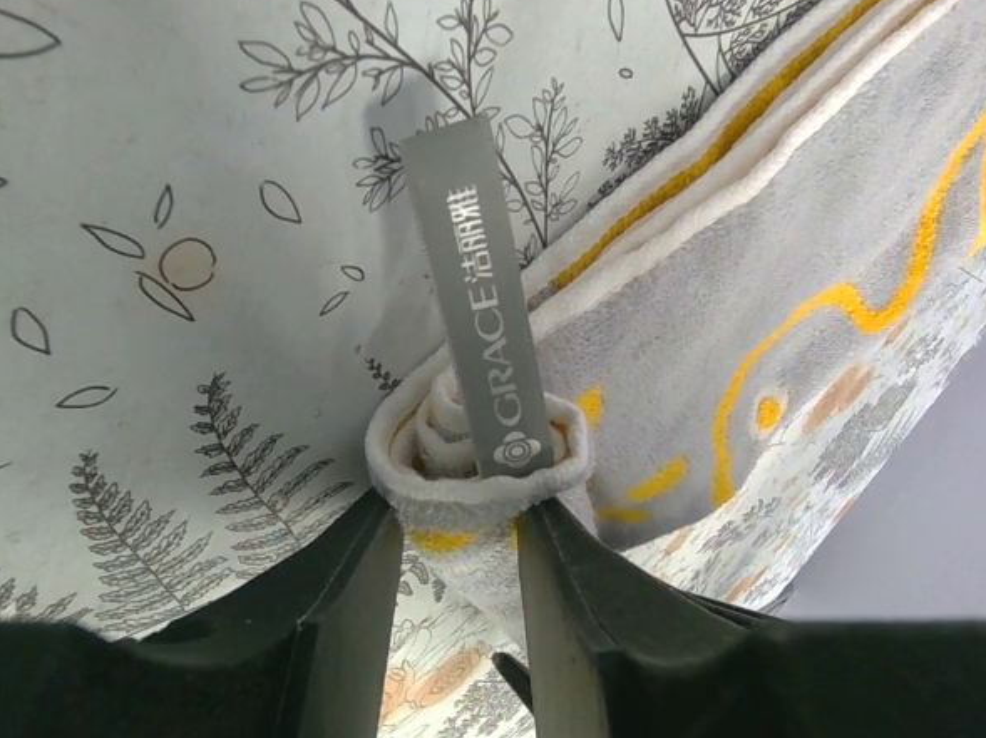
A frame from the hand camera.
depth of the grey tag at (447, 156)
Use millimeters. It's about 98 mm away.
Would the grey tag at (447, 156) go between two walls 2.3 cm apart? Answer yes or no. Yes
